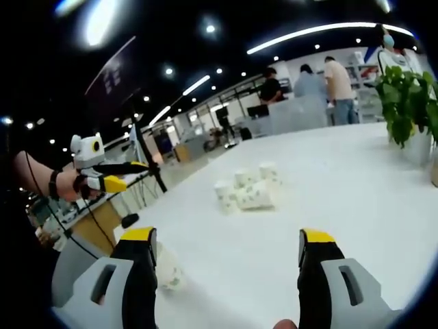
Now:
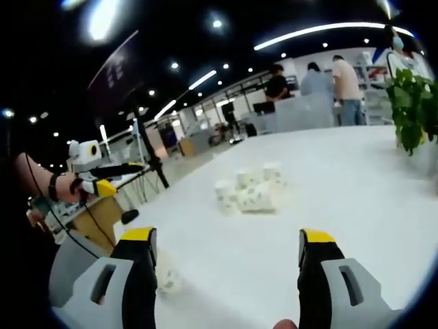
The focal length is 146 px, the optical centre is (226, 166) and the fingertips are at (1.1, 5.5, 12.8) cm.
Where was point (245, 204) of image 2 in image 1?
[244, 202]
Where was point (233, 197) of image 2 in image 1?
[233, 196]
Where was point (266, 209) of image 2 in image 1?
[265, 205]
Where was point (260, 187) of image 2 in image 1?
[258, 185]
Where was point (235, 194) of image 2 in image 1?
[234, 193]
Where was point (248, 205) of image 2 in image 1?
[247, 202]
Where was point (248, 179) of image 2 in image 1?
[246, 178]
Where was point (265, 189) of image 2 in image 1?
[263, 187]
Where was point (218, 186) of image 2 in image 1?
[218, 185]
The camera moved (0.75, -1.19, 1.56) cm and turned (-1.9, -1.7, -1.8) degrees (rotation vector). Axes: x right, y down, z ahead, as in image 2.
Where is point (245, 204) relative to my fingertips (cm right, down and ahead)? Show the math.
In image 1: (244, 202)
Lens distortion: small
Without the rotation = (244, 202) rotated by (1.9, 1.7, 1.8) degrees = (247, 198)
Parallax in y = 198 − 204 = -6 px, too small to triangulate
Depth by eye ≈ 33.8 cm
Right of the camera ≈ 4.6 cm
Down from the camera ≈ 9.1 cm
From the fingertips = (right, down, depth) − fingertips = (4.6, 9.1, 33.8) − (1.1, 5.5, 12.8) = (3.5, 3.6, 21.0) cm
If I closed now, would that point be between the fingertips? no
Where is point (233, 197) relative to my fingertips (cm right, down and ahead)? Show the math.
In image 1: (233, 196)
Lens distortion: small
Without the rotation = (233, 196) rotated by (1.9, 1.7, 1.8) degrees = (236, 191)
Parallax in y = 191 − 197 = -6 px, too small to triangulate
Depth by eye ≈ 35.2 cm
Right of the camera ≈ 1.8 cm
Down from the camera ≈ 7.7 cm
From the fingertips = (right, down, depth) − fingertips = (1.8, 7.7, 35.2) − (1.1, 5.5, 12.8) = (0.7, 2.2, 22.4) cm
If I closed now, would that point be between the fingertips? no
